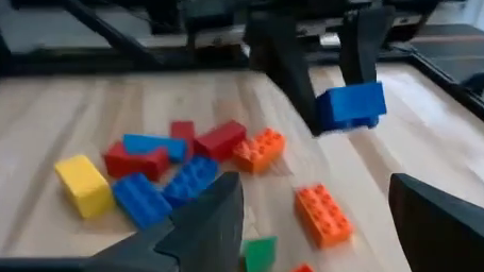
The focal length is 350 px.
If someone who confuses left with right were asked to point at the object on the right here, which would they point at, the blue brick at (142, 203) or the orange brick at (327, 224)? the blue brick
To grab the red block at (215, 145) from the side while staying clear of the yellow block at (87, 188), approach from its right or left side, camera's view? right
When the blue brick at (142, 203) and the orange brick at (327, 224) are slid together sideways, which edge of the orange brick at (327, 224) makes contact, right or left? left
